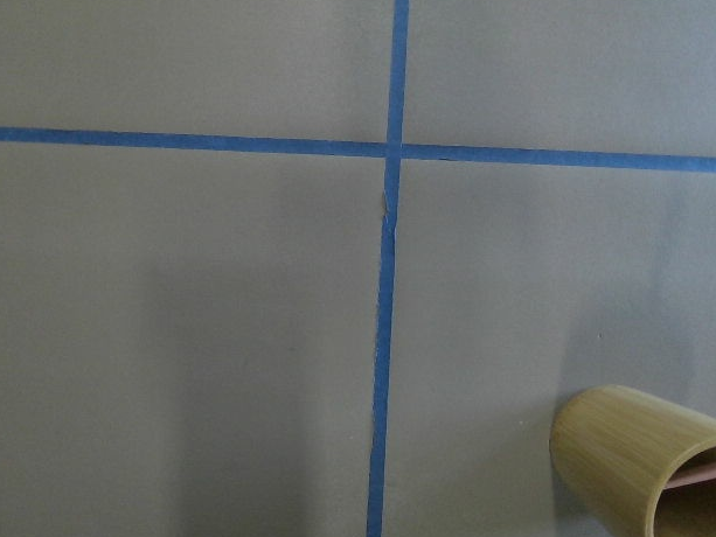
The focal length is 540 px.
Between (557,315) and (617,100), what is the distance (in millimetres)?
152

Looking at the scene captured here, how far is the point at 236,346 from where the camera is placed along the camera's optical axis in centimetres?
36.7

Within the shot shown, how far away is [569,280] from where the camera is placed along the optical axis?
1.189ft

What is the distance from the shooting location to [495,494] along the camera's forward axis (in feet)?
1.179

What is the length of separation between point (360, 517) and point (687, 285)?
269 mm

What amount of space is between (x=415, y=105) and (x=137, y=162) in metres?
0.194

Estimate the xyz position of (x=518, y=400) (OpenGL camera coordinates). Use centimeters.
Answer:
(10.7, -8.9, -36.1)

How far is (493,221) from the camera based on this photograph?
14.36 inches

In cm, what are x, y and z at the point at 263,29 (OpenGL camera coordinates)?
(-6.5, 16.4, -37.3)

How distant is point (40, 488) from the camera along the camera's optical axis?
0.367 meters

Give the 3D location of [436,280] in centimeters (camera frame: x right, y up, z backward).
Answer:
(5.3, -0.8, -36.5)

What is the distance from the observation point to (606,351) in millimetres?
360

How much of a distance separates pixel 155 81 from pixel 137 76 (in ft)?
0.044

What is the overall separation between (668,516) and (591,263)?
0.159 meters

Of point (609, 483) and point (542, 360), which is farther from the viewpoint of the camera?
point (542, 360)

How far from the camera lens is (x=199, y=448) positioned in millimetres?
365

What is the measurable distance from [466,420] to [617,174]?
0.640 ft

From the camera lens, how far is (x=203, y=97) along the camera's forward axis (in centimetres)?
37.2

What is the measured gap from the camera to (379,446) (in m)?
0.362

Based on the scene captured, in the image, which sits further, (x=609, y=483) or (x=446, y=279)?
(x=446, y=279)

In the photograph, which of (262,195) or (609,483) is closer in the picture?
(609,483)
